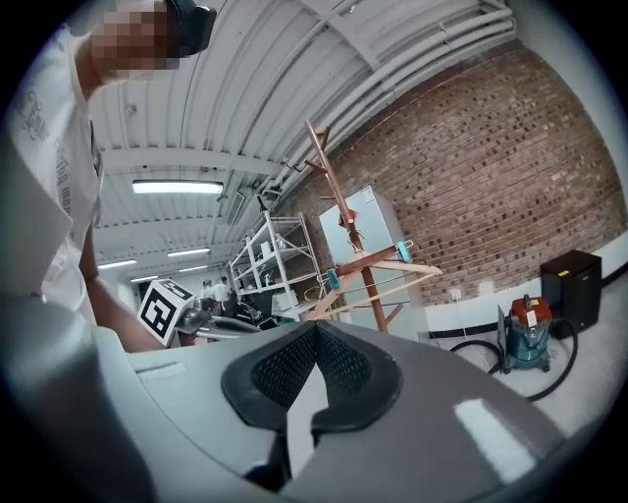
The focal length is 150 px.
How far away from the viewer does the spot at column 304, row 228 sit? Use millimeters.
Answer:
approximately 2227 mm
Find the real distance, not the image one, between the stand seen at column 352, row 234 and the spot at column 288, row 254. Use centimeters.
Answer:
approximately 185.0 cm
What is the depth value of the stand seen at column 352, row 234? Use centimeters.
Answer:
approximately 47.2 cm
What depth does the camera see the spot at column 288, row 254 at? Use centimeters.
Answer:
approximately 222.6 cm
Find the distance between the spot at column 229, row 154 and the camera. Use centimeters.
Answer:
approximately 163.3 cm
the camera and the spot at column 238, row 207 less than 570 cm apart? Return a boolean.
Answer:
true
